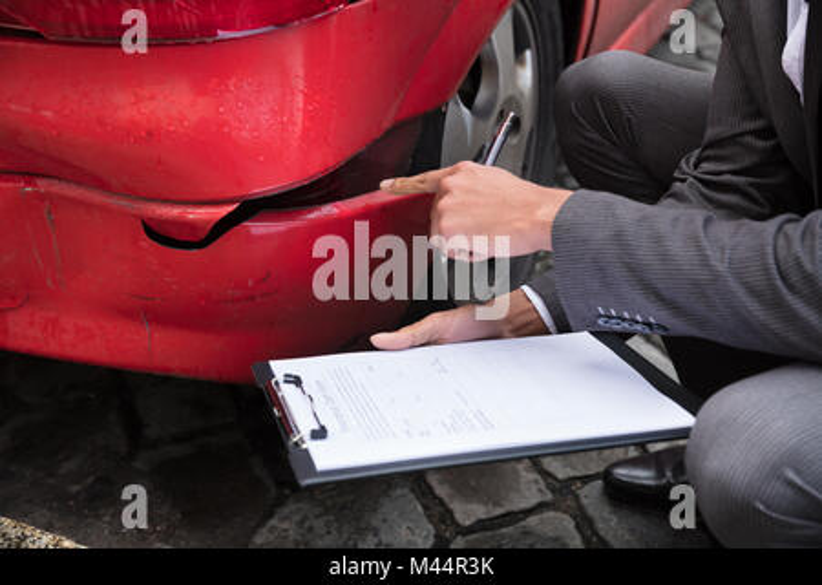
What's the range from the camera to the printed form at (472, 399)?
(A) 53.9 centimeters
(B) 28.9 centimeters
(C) 188.0 centimeters
(D) 100.7 centimeters
D
What's the range from the camera to the paving stone at (349, 518)?
(A) 122.0 centimeters
(B) 36.0 centimeters
(C) 66.3 centimeters
(D) 19.6 centimeters
A
What's the range from the camera to the black shoe at (647, 476)?
(A) 85.4 centimeters
(B) 125.1 centimeters
B
What's the range from the camera to the clipboard clip at (289, 415)?
(A) 96.6 centimeters
(B) 211.5 centimeters
(C) 142.9 centimeters
A
What's the range from the camera to the pen at (499, 139)?
(A) 113.2 centimeters
(B) 203.0 centimeters
A
What's the range from the camera to the clipboard at (490, 454)?
(A) 95.2 centimeters
(B) 49.9 centimeters
(C) 181.6 centimeters
(D) 26.1 centimeters
A
Can I get the width of the pen at (499, 139), in centimetres?
1.0 centimeters
